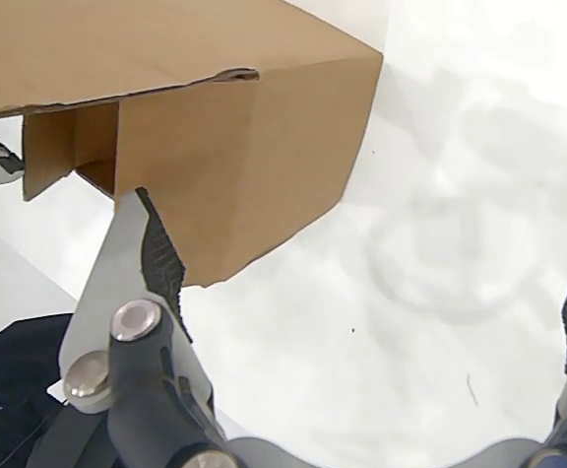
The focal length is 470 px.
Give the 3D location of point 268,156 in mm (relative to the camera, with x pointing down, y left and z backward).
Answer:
(-24, 7, -170)

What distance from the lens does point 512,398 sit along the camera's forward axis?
0.223m

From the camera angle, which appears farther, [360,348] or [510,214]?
[360,348]

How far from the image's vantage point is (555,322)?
195 mm

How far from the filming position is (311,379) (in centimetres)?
30.5

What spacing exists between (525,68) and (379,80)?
0.065 meters

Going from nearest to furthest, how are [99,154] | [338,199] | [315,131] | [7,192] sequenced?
1. [315,131]
2. [99,154]
3. [338,199]
4. [7,192]

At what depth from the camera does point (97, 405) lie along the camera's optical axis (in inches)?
3.60

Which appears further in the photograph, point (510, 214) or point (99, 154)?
point (99, 154)

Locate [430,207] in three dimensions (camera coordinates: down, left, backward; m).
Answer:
(-0.007, -0.063, -0.212)

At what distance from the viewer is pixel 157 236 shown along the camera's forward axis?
0.116m

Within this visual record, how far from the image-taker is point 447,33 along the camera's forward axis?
17.6 centimetres

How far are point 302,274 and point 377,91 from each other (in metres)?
0.114

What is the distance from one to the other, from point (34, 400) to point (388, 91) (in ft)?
3.429

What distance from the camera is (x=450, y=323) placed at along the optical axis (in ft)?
0.751

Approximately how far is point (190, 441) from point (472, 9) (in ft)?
0.538

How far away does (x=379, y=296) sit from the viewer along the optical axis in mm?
250
